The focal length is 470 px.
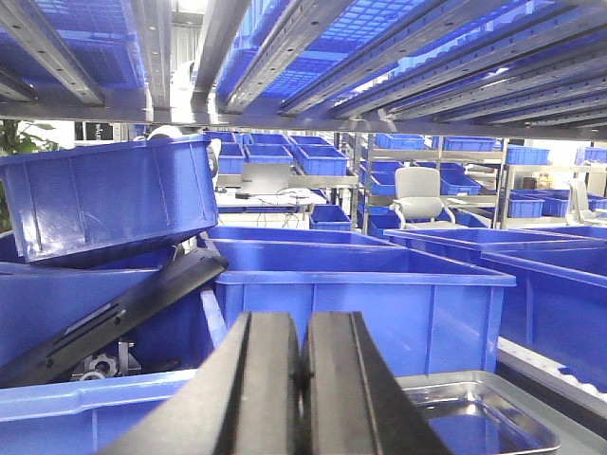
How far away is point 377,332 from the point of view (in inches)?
27.91

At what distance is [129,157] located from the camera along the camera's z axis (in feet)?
2.672

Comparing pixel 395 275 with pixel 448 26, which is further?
pixel 395 275

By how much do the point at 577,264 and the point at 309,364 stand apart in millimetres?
1247

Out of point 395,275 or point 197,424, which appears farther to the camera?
point 395,275

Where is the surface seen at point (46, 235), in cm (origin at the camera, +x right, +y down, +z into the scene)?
(-39.2, 4.5, 75.4)

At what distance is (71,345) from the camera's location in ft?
1.896

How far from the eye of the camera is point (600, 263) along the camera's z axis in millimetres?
1201

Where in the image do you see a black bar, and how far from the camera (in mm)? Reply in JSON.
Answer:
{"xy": [115, 308], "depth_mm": 626}

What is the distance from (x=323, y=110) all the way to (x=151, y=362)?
0.760 metres

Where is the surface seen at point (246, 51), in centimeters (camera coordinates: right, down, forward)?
(-8.0, -26.7, 80.4)

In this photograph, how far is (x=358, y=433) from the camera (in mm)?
75

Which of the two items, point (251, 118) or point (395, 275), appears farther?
point (251, 118)

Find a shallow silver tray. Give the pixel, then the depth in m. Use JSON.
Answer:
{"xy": [494, 418], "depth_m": 0.633}

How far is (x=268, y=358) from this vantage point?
9.6 cm

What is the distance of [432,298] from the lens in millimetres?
706

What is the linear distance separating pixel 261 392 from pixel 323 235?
1120 mm

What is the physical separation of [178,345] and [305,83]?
1.915 feet

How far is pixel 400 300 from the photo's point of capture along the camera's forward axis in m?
0.705

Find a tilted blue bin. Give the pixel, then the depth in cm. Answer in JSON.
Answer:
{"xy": [104, 194], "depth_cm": 79.4}
